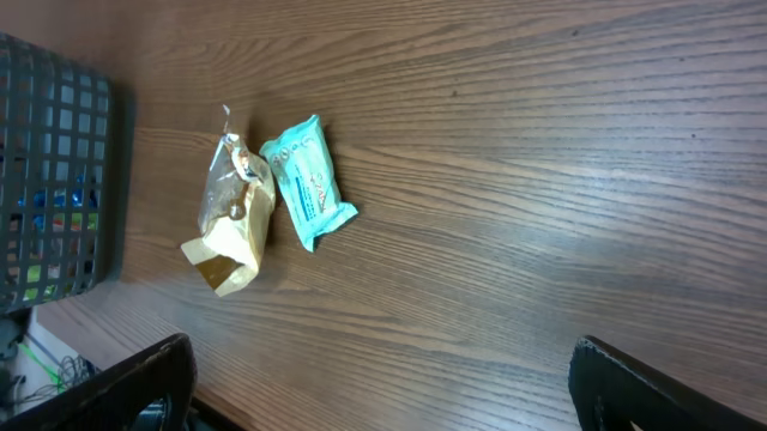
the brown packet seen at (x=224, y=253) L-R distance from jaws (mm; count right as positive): -170
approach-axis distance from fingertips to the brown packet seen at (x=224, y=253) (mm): 290
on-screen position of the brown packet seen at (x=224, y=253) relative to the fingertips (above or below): above
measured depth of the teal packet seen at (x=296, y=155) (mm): 408
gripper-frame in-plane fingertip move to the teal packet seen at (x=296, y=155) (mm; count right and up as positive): (-90, -42)
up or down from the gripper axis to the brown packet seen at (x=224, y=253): down
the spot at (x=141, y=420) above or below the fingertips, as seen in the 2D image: below
